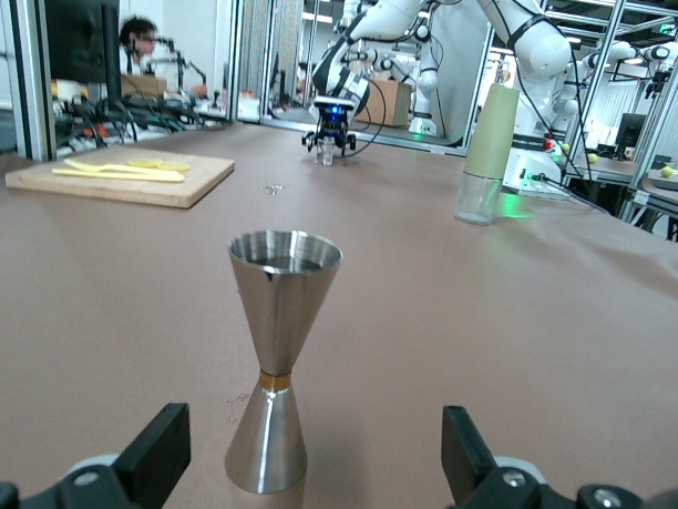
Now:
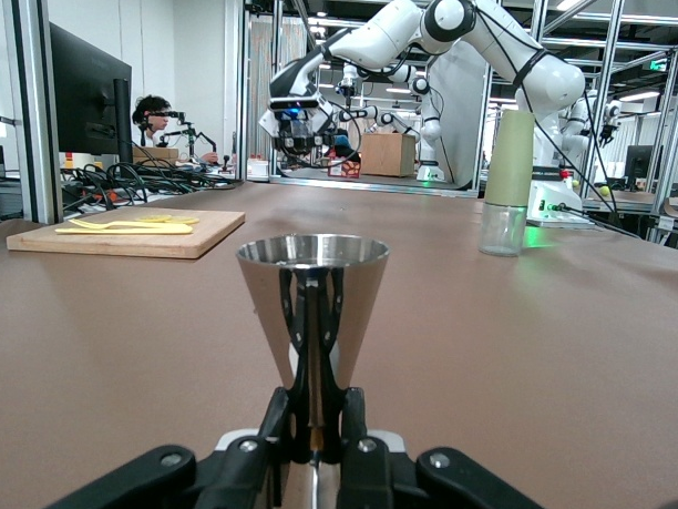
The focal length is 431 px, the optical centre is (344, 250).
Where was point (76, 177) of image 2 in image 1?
[65, 110]
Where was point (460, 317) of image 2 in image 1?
[423, 282]
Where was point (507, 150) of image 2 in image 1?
[490, 123]
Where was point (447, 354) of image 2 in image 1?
[405, 315]
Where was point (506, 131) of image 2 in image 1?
[491, 104]
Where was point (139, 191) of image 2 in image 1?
[127, 127]
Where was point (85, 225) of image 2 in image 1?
[80, 167]
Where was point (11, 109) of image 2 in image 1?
[2, 41]
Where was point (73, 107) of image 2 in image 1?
[59, 32]
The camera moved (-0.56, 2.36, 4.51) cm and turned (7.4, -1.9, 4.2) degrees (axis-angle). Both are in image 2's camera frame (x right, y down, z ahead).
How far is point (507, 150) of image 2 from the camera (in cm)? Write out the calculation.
Same point in image 1: (490, 123)
Lens distortion: small
Without the rotation = (490, 123) rotated by (-7.4, 1.9, -4.2) degrees = (494, 170)
Shift in y = 170 - 150 = 20 px
Pixels from centre = 170 - 250 = -80 px
Depth = (focal length * move down - pixels from centre * move ahead) / shift = (431 * 2.36 - (-80) * 4.51) / 20 = (1017.16 - (-360.8)) / 20 = 1377.96 / 20 = 68.9 cm
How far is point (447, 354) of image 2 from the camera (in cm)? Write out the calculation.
Same point in image 1: (405, 315)
Lens distortion: small
Without the rotation = (405, 315) rotated by (-7.4, 1.9, -4.2) degrees = (428, 368)
Shift in x = 428 - 447 = -19 px
Pixels from centre = 428 - 344 = 84 px
Depth = (focal length * move right - pixels from centre * move ahead) / shift = (431 * (-0.56) - 84 * 4.51) / (-19) = (-241.36 - 378.84) / (-19) = -620.2 / (-19) = 32.6 cm
